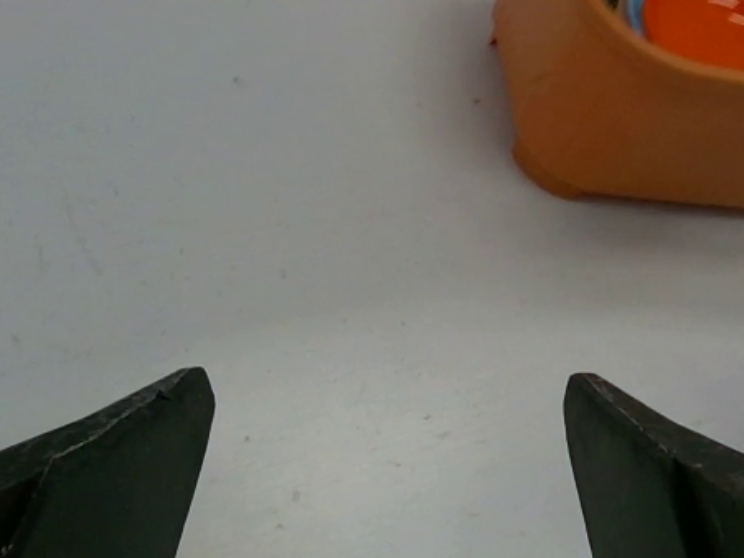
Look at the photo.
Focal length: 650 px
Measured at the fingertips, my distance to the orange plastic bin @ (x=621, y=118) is 0.37 meters.
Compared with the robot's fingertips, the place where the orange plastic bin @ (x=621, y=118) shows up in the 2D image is higher.
